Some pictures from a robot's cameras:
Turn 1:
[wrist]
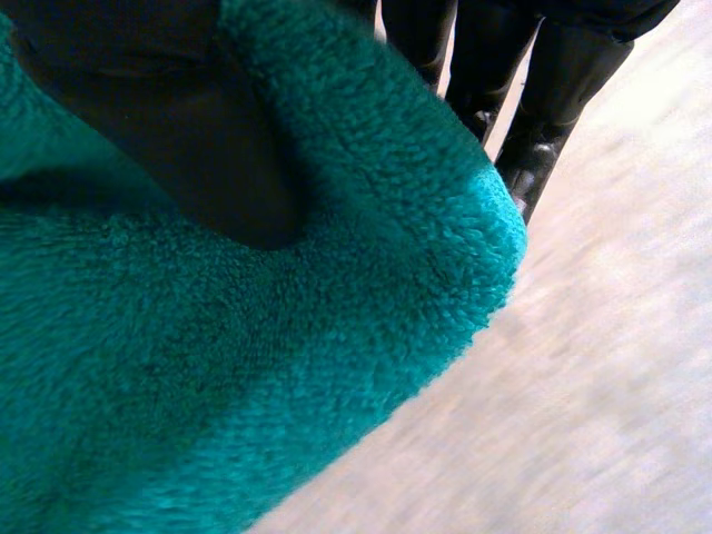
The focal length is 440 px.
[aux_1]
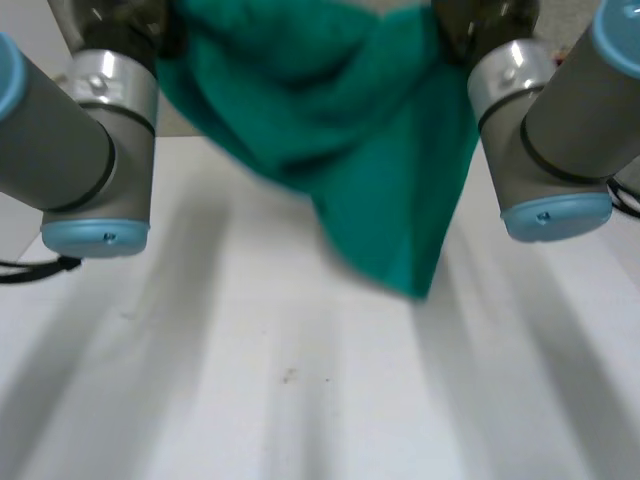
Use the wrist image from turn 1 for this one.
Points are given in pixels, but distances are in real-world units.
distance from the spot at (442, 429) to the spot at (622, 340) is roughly 264 mm
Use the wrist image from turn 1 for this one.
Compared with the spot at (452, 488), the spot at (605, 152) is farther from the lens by 91 mm.
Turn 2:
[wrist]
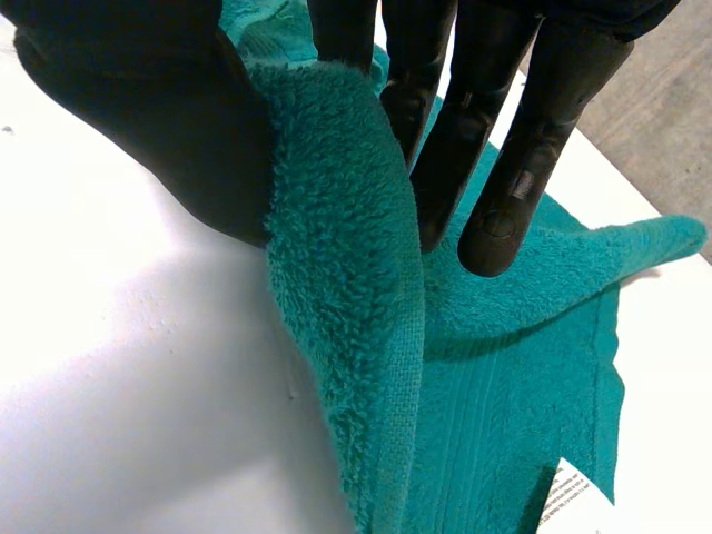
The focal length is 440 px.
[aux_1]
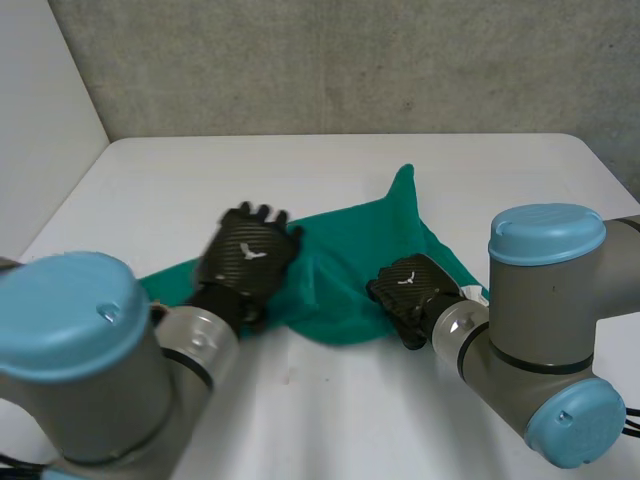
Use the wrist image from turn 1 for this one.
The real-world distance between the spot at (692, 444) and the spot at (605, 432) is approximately 108 mm.
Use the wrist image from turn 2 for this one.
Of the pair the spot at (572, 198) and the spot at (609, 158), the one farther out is the spot at (609, 158).
